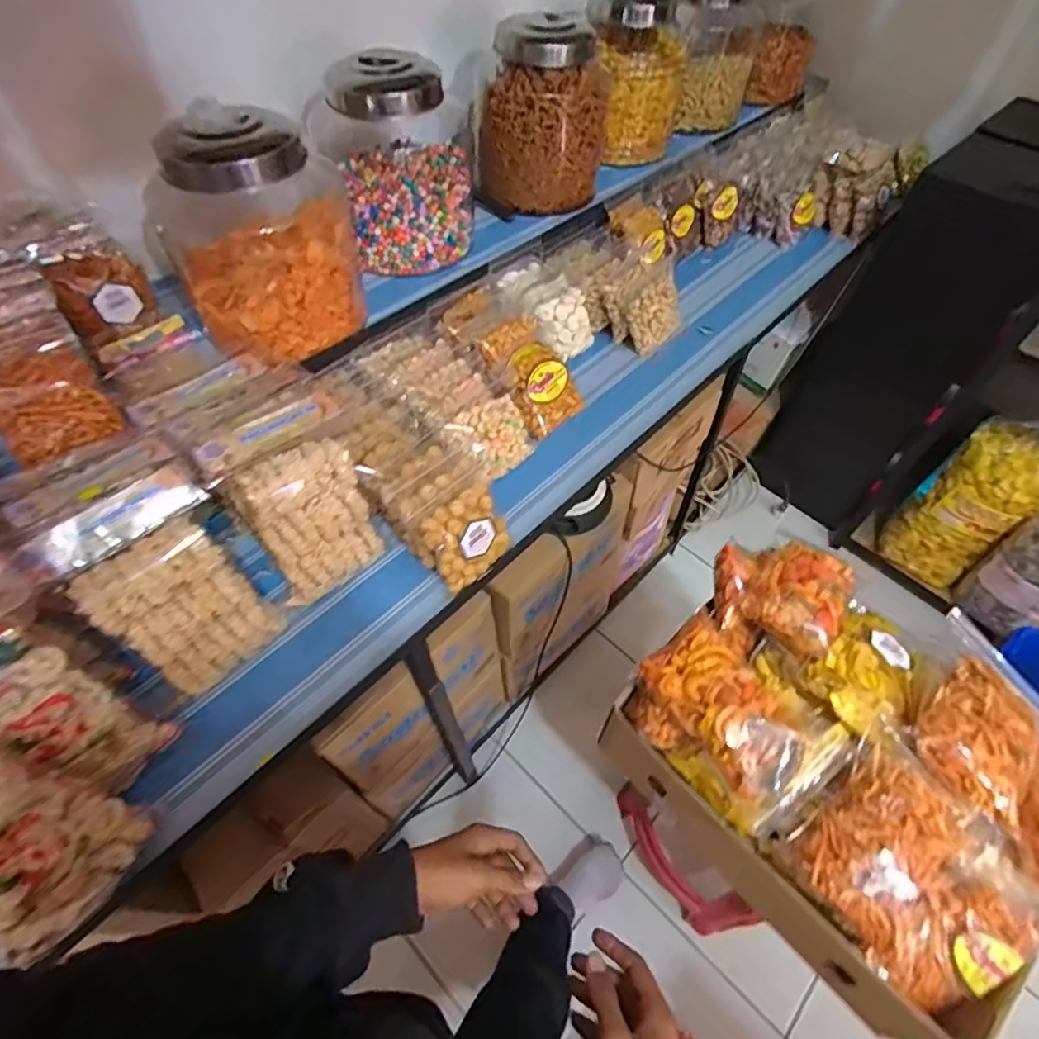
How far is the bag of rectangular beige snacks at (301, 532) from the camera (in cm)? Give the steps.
Opposite edges: (272, 455), (350, 578)
Actual size ≈ 19.3 cm
Apparent size = √((350 - 272)² + (578 - 455)²) = 146 px
Focal length ≈ 560 px
Depth = focal length × actual size / apparent size = 560 × 19.3 / 146 = 74.0 cm
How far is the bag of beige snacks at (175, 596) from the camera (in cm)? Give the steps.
Opposite edges: (109, 559), (225, 678)
Actual size ≈ 20.0 cm
Apparent size = √((225 - 109)² + (678 - 559)²) = 166 px
Depth = focal length × actual size / apparent size = 560 × 20.0 / 166 = 67.5 cm
